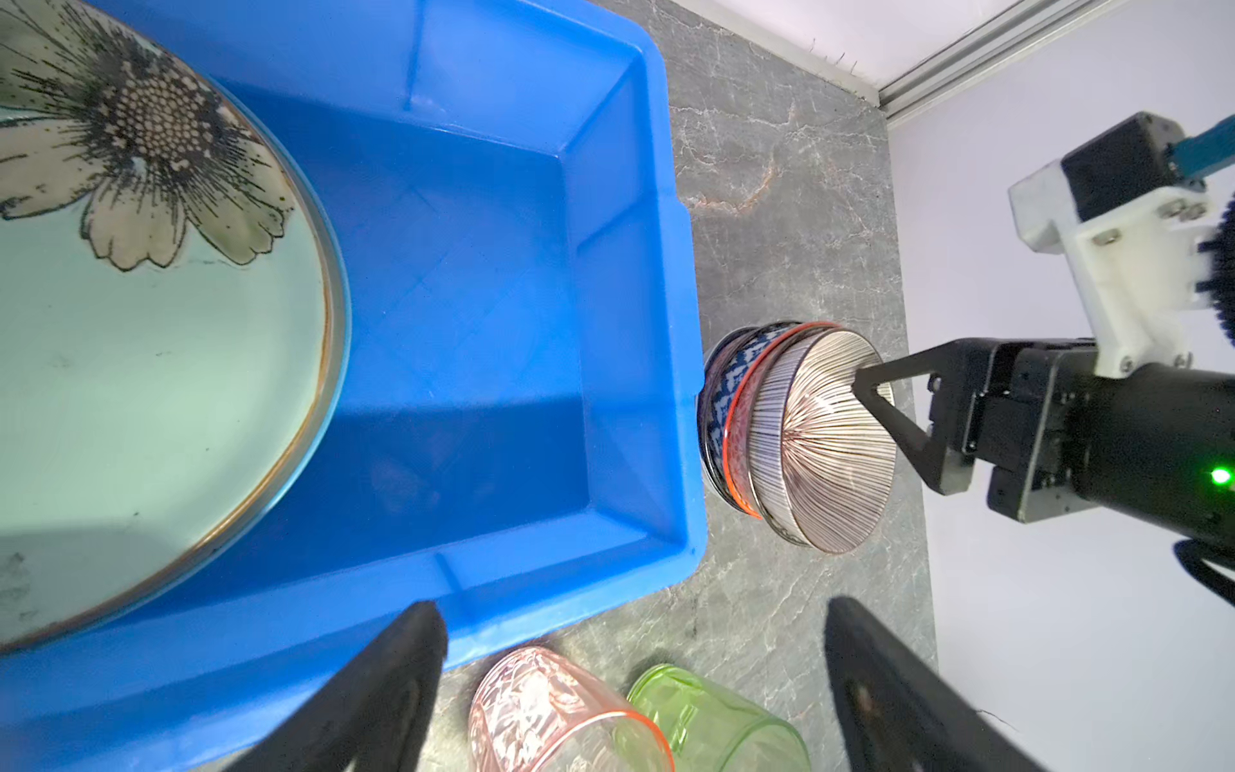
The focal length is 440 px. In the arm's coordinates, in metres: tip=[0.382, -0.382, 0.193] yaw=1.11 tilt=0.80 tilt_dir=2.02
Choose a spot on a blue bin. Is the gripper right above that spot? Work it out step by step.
Blue bin: at (499, 489)
Where the gripper would land: (454, 519)
Offset right in the picture ≈ 0.024 m
Offset up in the picture ≈ 0.014 m
Picture right, in the arm's axes = (cos(yaw), sin(yaw)) = (cos(1.11), sin(1.11)) = (0.445, 0.896)
Picture up, in the arm's axes = (-sin(yaw), cos(yaw)) = (-0.896, 0.445)
Move = offset right × picture right + offset up × picture up = 0.024 × (0.445, 0.896) + 0.014 × (-0.896, 0.445) = (-0.002, 0.028) m
Target = tip + move = (0.382, -0.382) + (-0.002, 0.028) = (0.380, -0.354) m
Length of the move = √((-0.002)² + 0.028²) = 0.028 m
Lined up (within 0.02 m)? 0.028 ≥ 0.02, so no
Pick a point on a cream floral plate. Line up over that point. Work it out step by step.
Cream floral plate: at (173, 293)
Where the gripper would land: (454, 519)
Offset right in the picture ≈ -0.109 m
Offset up in the picture ≈ 0.090 m
Picture right, in the arm's axes = (cos(yaw), sin(yaw)) = (cos(1.11), sin(1.11)) = (0.445, 0.896)
Picture up, in the arm's axes = (-sin(yaw), cos(yaw)) = (-0.896, 0.445)
Move = offset right × picture right + offset up × picture up = -0.109 × (0.445, 0.896) + 0.090 × (-0.896, 0.445) = (-0.129, -0.058) m
Target = tip + move = (0.382, -0.382) + (-0.129, -0.058) = (0.253, -0.440) m
Length of the move = √((-0.129)² + (-0.058)²) = 0.141 m
Already lined up (within 0.02 m)? 0.141 ≥ 0.02, so no
